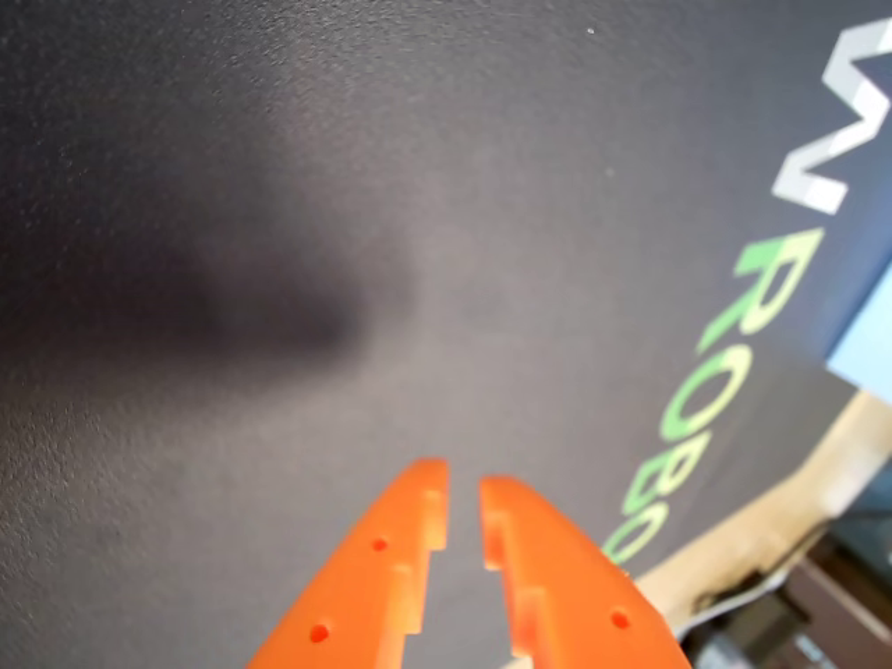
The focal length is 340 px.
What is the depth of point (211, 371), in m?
0.120
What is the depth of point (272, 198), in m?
0.106
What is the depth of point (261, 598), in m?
0.180
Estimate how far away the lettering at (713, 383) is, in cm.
30.7
